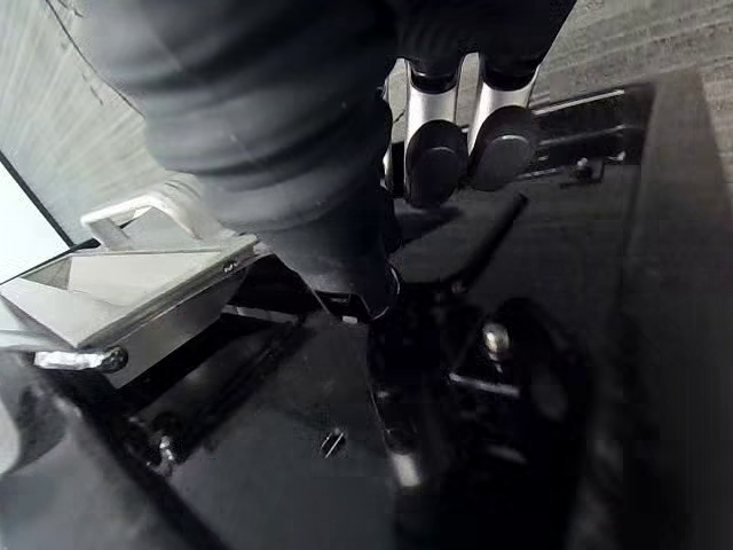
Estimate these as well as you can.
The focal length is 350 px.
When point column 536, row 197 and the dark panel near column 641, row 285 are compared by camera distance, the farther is point column 536, row 197.
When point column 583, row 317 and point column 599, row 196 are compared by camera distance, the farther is point column 599, row 196.
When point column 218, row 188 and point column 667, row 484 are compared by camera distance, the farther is point column 218, row 188.
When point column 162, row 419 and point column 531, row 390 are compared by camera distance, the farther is point column 162, row 419.
